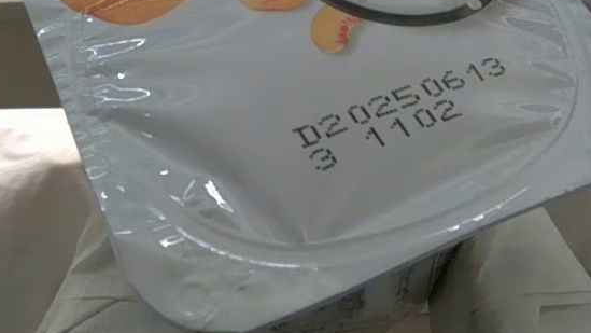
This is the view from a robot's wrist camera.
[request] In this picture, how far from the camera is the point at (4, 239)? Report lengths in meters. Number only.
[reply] 0.796
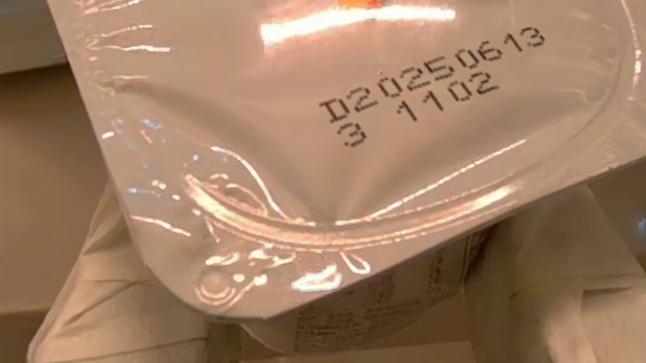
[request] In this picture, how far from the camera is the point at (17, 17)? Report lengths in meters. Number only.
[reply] 0.333
